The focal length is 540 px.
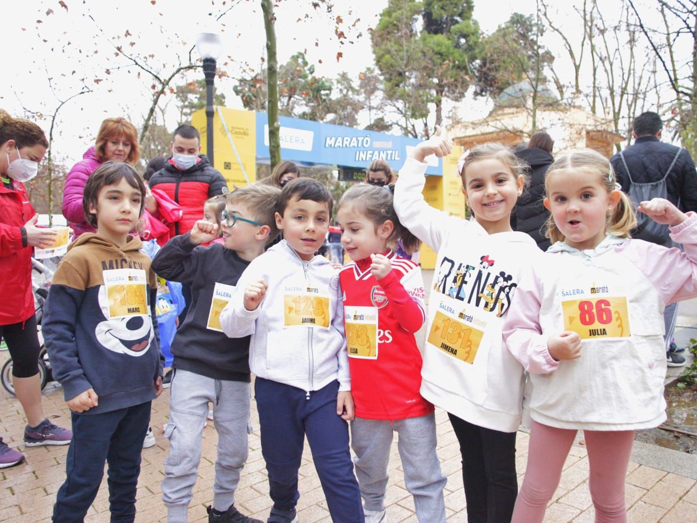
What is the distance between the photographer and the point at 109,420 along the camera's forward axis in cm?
226

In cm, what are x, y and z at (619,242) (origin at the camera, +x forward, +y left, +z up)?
(199, -101, 7)

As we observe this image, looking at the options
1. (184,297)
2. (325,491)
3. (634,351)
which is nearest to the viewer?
(634,351)

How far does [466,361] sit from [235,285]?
44.4 inches

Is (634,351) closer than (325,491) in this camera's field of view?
Yes

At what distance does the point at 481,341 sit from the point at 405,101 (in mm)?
23881

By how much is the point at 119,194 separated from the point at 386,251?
123cm

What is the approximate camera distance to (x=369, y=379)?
226cm

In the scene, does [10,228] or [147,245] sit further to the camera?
[147,245]

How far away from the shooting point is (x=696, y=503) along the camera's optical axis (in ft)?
8.93

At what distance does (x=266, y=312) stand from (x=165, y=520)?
4.31 ft

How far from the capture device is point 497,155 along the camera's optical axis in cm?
219

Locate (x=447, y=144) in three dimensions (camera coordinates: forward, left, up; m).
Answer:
(2.29, -0.42, 0.50)

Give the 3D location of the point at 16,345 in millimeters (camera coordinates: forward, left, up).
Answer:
(3510, 2145, -543)

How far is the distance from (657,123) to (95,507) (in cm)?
525

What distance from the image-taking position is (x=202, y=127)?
374 inches

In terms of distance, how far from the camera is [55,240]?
3.34 meters

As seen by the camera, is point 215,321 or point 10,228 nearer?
point 215,321

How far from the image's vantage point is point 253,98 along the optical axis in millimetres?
23186

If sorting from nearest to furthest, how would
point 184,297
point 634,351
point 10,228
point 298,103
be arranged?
1. point 634,351
2. point 10,228
3. point 184,297
4. point 298,103

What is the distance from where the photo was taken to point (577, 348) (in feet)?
5.92

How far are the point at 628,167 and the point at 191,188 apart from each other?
378cm

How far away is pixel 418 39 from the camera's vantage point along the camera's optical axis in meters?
25.9
